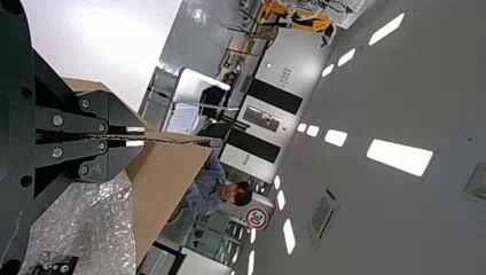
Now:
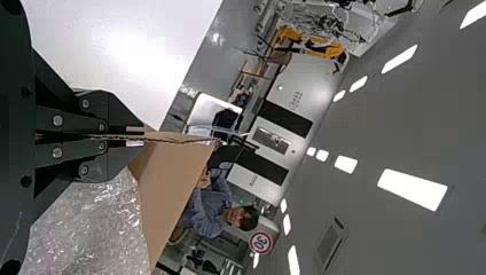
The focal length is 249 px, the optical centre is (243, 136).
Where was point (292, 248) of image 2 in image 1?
[287, 221]
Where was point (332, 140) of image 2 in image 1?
[323, 115]
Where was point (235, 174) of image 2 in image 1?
[228, 154]
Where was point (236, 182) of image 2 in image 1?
[229, 162]
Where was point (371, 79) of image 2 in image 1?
[359, 52]
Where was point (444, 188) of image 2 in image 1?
[429, 154]
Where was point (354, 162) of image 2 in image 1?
[344, 135]
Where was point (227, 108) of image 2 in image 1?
[214, 85]
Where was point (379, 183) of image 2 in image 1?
[368, 154]
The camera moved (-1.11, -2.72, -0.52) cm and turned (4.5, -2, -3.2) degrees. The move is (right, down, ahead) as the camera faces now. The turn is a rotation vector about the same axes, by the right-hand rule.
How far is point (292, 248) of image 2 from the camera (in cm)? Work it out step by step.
In image 1: (287, 221)
Lens distortion: small
With the camera's turn undone = (287, 221) rotated by (-4.5, 2, 3.2) degrees = (292, 247)
Disparity in y = 247 - 248 = -1 px, too small to triangulate
Estimated depth ~ 592.4 cm
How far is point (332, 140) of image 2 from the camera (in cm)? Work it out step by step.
In image 1: (323, 115)
Lens distortion: small
With the camera's turn undone = (323, 115) rotated by (-4.5, 2, 3.2) degrees = (333, 139)
Disparity in x = 333 - 332 = 1 px, too small to triangulate
Estimated depth ~ 732.6 cm
